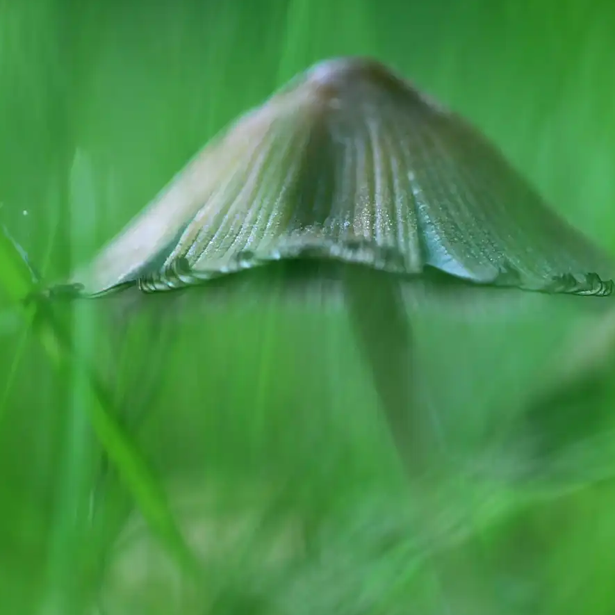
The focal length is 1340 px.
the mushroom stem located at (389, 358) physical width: 0.1 inches.
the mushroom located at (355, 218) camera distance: 2.5 inches.
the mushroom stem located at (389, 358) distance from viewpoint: 2.8 inches.
